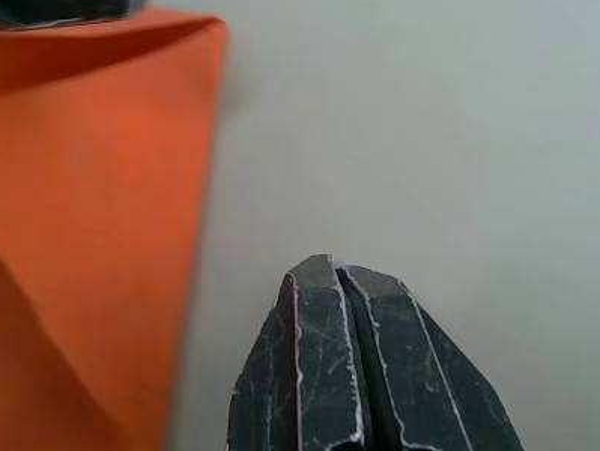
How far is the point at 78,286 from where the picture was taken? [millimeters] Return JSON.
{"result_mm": 96}
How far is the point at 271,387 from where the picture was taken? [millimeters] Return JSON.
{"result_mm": 65}
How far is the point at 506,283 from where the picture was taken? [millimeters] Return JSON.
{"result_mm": 103}
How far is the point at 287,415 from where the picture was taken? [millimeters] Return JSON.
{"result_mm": 61}
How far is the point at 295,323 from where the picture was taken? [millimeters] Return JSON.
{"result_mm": 71}
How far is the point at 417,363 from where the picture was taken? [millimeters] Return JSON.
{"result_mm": 67}
